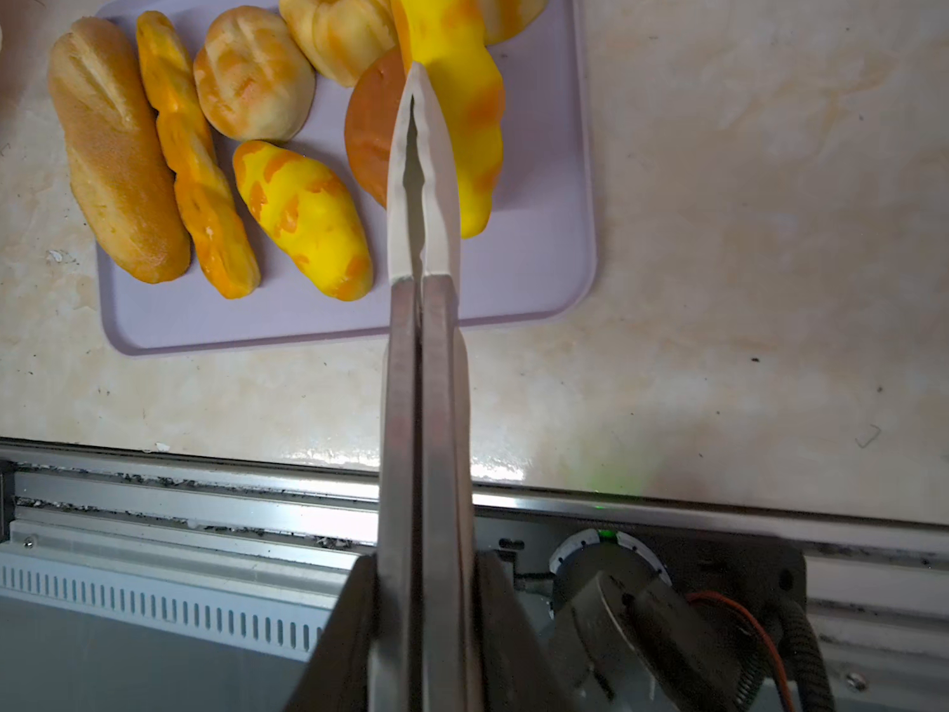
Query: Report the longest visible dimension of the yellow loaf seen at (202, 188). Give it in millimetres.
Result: Around 200 millimetres.
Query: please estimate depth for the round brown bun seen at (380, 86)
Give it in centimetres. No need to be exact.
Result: Around 24 centimetres.
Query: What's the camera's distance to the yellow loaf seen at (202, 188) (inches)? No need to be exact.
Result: Around 11 inches.
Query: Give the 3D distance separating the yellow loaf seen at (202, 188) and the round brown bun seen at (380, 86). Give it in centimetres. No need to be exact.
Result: Around 14 centimetres.
